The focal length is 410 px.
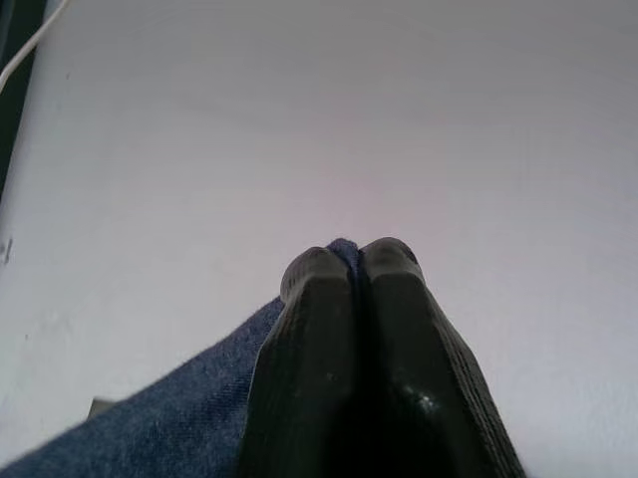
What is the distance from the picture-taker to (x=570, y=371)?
39.8 centimetres
